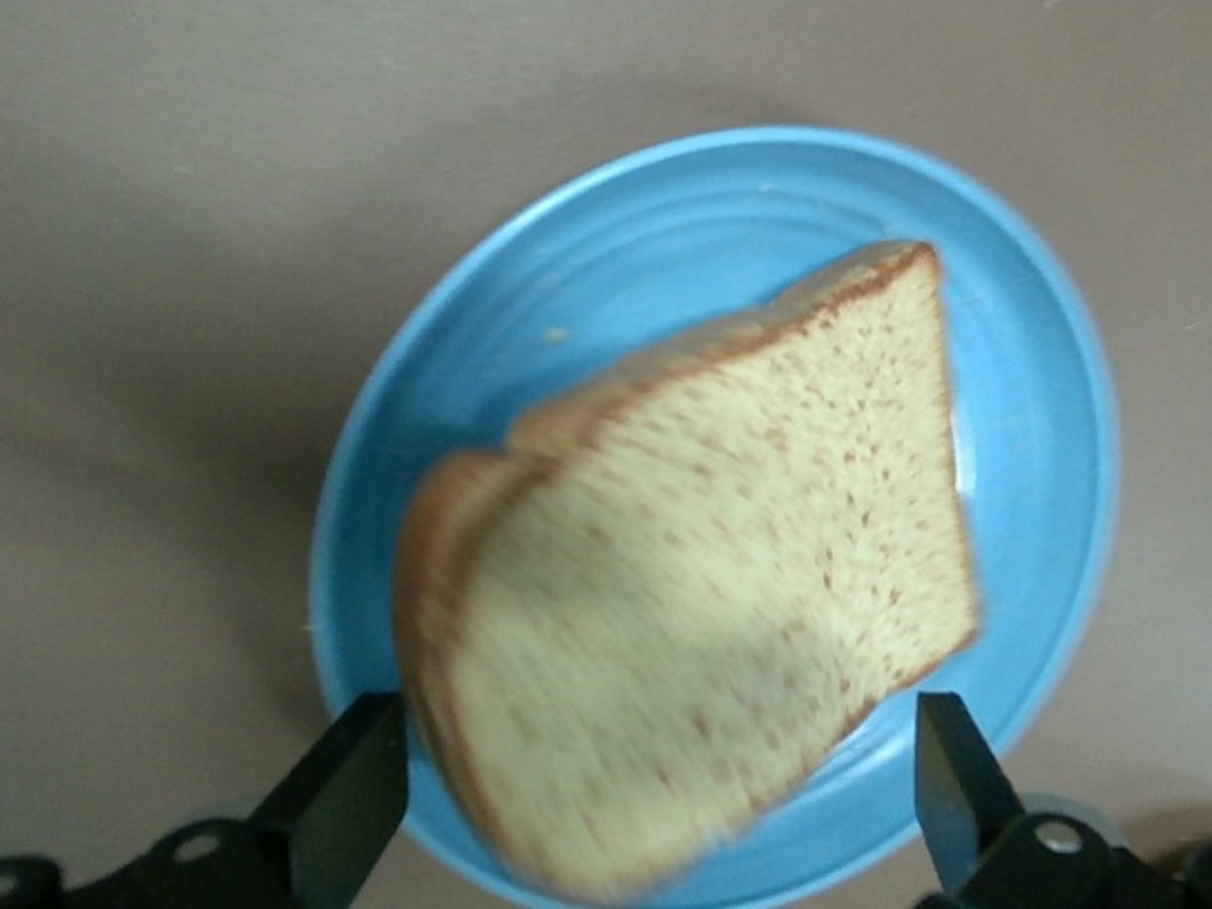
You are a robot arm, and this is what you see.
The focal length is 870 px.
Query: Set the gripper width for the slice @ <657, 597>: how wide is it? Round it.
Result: I'd put it at 5 inches.
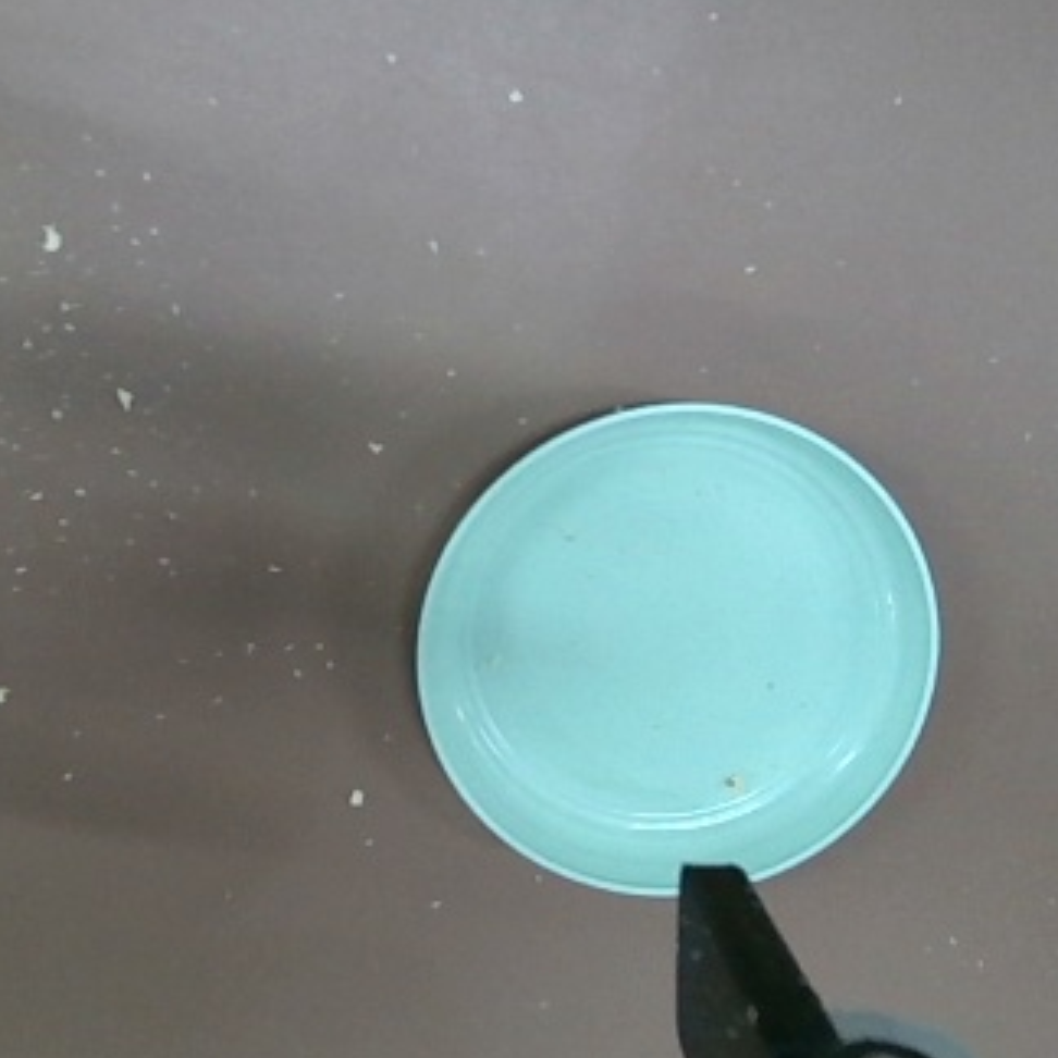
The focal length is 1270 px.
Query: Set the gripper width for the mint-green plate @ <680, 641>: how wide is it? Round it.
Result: I'd put it at 8 inches.
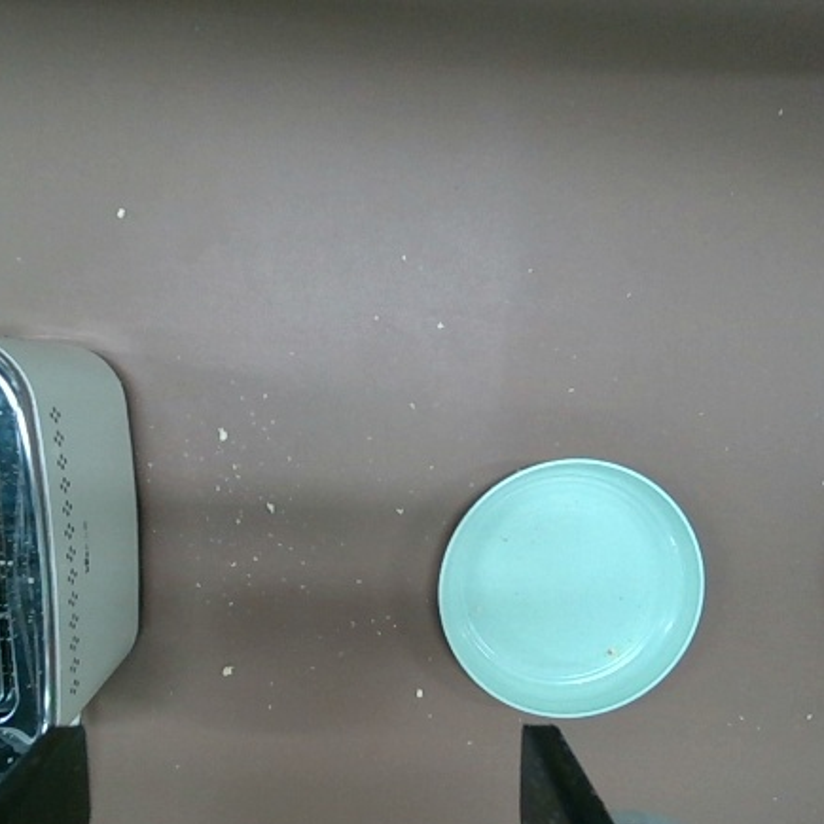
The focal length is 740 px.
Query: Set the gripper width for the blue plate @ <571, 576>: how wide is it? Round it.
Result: I'd put it at 8 inches.
